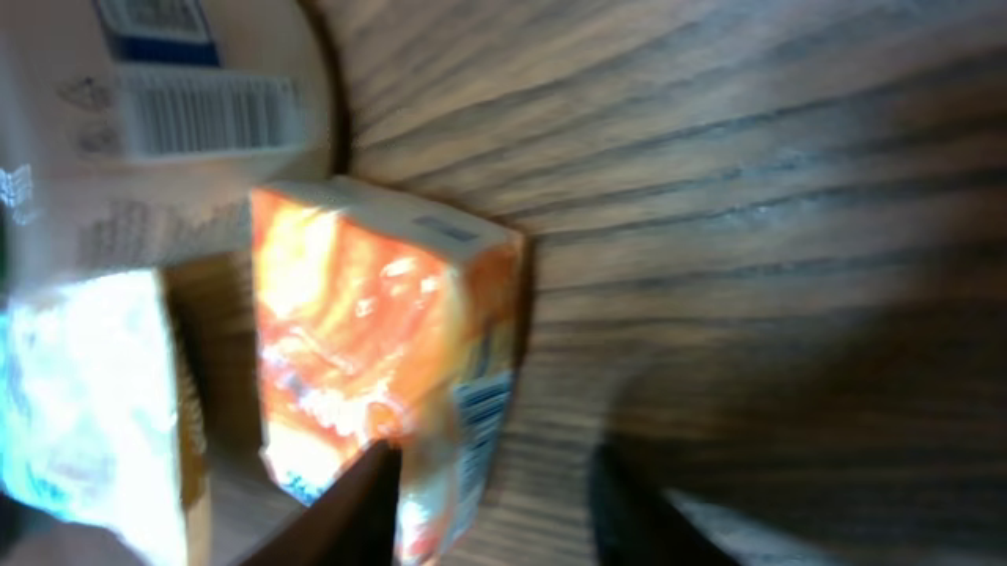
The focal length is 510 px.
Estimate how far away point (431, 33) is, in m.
0.097
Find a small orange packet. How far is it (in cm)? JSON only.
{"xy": [386, 269], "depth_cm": 8.2}
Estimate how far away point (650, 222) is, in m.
0.083
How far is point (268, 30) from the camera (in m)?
0.099
